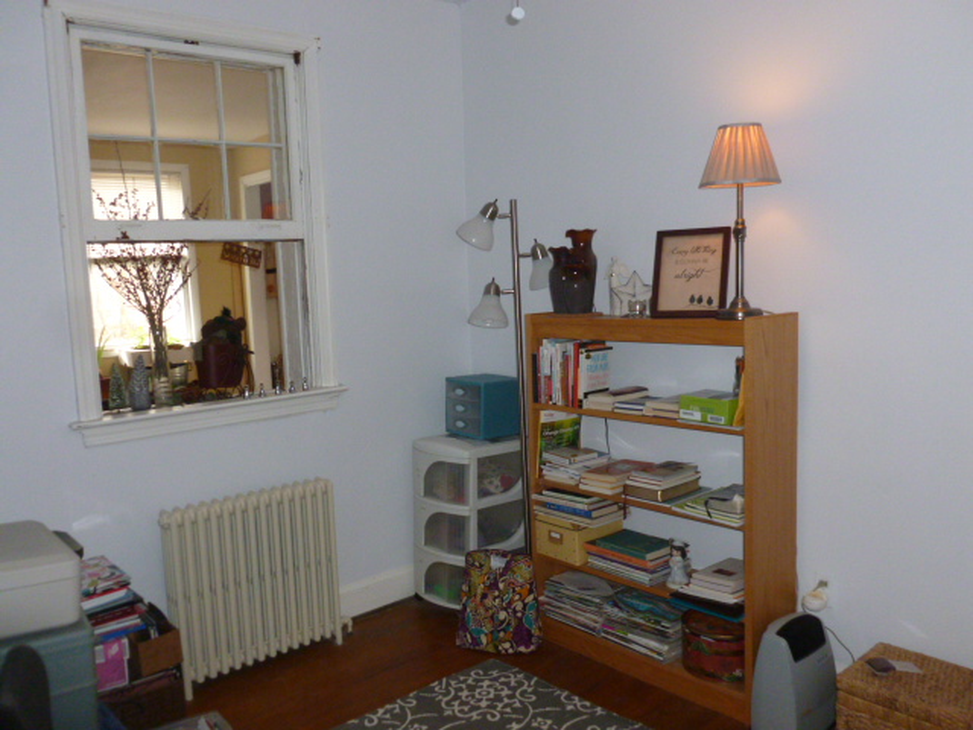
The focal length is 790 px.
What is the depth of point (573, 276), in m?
2.774
